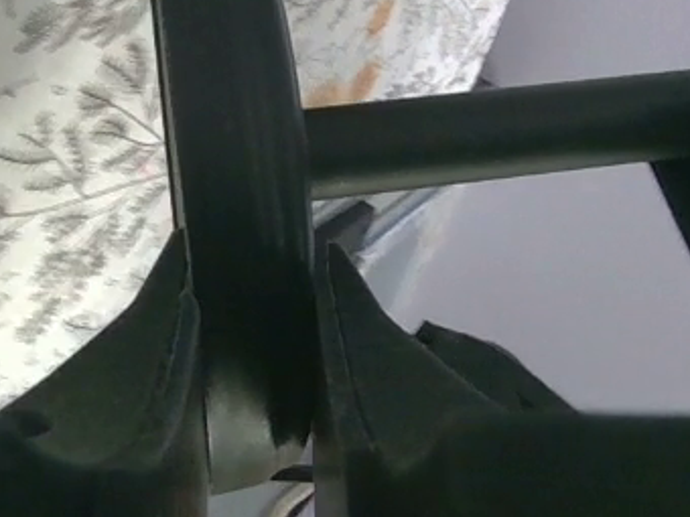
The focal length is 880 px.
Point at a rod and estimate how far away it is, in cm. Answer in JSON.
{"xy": [500, 132], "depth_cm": 16.0}
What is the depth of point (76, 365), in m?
0.089
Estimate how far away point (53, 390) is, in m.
0.082
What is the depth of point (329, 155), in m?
0.153
